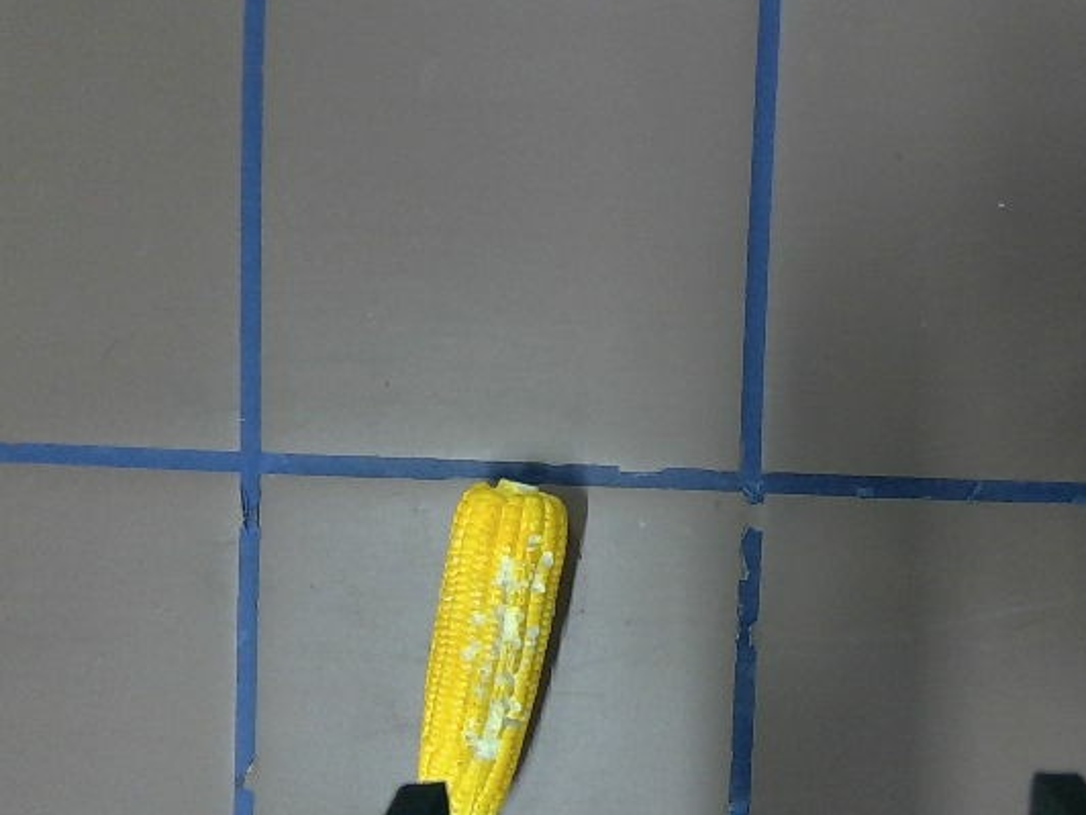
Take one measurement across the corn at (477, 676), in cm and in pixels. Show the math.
Actual size: about 4.7 cm
Endpoints: (428, 668), (535, 687)
Size in pixels = sqrt((535 - 428)^2 + (687 - 668)^2) = 109 px
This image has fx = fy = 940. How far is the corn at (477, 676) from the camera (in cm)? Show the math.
Distance = focal length * actual size / size in pixels = 940 * 4.7 / 109 = 40.5 cm
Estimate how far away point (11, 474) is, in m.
0.46
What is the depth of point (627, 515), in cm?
44.6
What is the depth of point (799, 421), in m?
0.44
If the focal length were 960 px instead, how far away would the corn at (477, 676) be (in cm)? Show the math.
Distance = focal length * actual size / size in pixels = 960 * 4.7 / 109 = 41.4 cm
